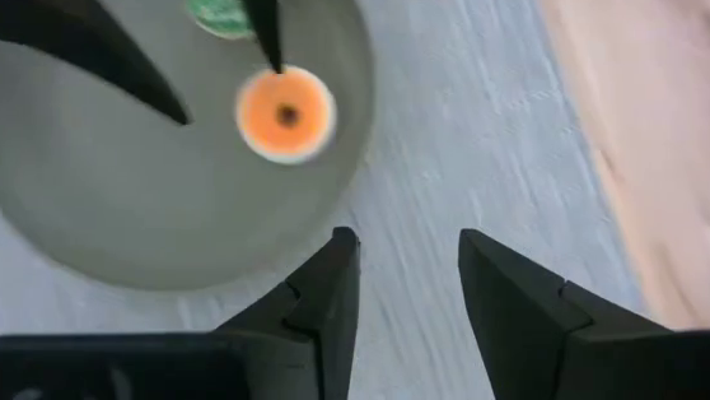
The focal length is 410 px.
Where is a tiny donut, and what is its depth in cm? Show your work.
Pixel: (285, 111)
Opposite edges: (234, 115), (336, 115)
Apparent size = 336 - 234 = 102 px
True size ~ 5.2 cm
Distance = focal length * true size / apparent size = 410 * 5.2 / 102 = 20.9 cm
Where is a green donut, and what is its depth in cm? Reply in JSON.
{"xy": [214, 7], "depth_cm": 20.5}
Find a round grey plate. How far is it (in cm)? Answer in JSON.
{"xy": [144, 198], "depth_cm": 21.2}
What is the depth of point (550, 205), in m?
0.23
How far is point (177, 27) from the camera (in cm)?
21.8
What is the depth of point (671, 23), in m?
0.24
